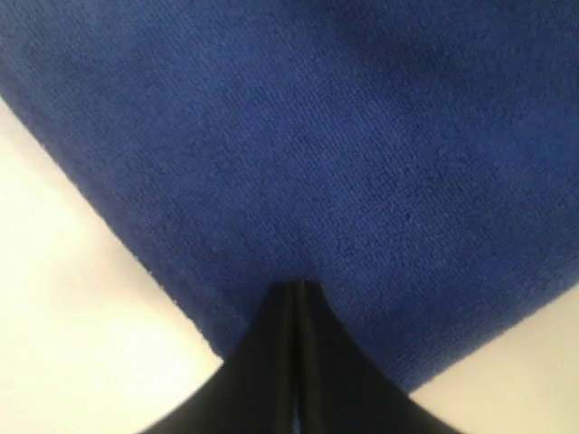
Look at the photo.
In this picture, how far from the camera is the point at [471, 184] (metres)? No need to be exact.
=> 0.12 m.
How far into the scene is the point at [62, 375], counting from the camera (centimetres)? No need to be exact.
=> 13 cm.
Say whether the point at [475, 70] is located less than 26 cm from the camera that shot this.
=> Yes.
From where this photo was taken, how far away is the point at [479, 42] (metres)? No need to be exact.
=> 0.12 m.
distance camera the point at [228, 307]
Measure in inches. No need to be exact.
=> 5 in.
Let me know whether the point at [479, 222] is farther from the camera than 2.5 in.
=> Yes.
